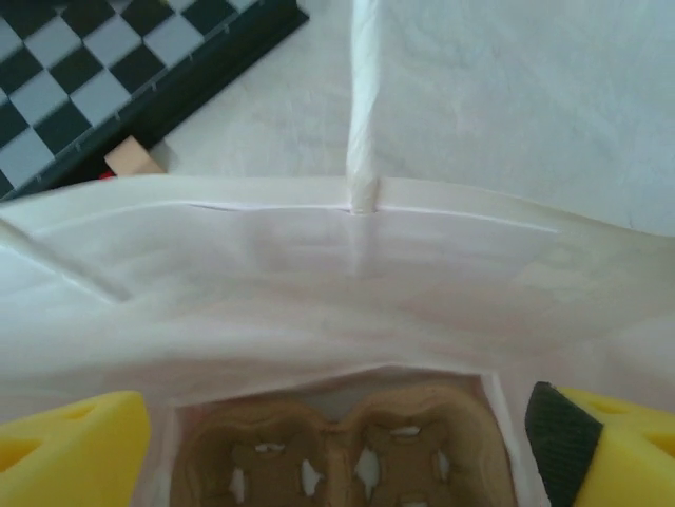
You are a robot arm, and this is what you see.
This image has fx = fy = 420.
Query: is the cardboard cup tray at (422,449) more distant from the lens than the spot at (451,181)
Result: no
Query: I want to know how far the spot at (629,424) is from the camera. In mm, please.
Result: The spot at (629,424) sits 71 mm from the camera.
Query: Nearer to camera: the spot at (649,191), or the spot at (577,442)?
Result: Comparing the spot at (649,191) with the spot at (577,442), the nearer to the camera is the spot at (577,442).
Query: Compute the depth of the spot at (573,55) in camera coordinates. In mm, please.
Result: Measured from the camera, the spot at (573,55) is 364 mm away.
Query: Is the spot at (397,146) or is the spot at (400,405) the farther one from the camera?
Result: Depth comparison of the spot at (397,146) and the spot at (400,405): the farther is the spot at (397,146).
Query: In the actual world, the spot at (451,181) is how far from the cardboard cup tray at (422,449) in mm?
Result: The 3D distance between the spot at (451,181) and the cardboard cup tray at (422,449) comes to 207 mm.
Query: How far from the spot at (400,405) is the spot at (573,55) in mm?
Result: Measured point to point, the spot at (573,55) and the spot at (400,405) are 337 mm apart.
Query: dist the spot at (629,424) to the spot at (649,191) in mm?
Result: The estimated distance from the spot at (649,191) to the spot at (629,424) is 336 mm.
